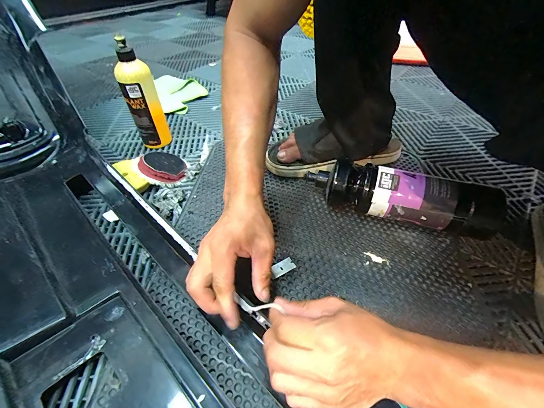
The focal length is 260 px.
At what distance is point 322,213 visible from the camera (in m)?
0.450

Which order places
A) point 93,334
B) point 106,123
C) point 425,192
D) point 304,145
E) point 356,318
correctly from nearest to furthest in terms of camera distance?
point 356,318
point 93,334
point 425,192
point 304,145
point 106,123

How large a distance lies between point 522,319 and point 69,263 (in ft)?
1.991

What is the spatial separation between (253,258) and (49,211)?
0.370m

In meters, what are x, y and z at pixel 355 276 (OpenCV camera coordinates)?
(0.118, 0.102, 0.365)

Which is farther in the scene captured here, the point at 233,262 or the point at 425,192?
the point at 425,192

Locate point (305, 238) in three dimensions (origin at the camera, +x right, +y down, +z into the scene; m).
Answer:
(0.053, 0.054, 0.412)

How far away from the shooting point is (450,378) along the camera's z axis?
0.651 feet

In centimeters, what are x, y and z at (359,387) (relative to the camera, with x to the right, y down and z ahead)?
(7.1, 14.9, 21.1)

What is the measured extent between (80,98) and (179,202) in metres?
0.553

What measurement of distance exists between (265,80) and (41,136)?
513mm

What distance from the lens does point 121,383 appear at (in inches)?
10.77

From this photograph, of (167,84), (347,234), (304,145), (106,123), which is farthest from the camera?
(167,84)

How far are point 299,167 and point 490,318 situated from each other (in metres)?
0.354

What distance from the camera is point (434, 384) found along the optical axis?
0.205 m

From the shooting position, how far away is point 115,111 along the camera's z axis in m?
0.708

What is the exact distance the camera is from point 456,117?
652 mm

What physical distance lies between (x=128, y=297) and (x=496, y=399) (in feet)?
1.256

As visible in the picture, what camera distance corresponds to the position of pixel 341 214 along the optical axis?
1.466 ft

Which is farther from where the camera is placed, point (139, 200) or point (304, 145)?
point (304, 145)

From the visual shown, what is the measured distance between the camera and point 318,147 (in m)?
0.489

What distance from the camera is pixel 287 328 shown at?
0.746 ft

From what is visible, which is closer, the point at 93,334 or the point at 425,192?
the point at 93,334
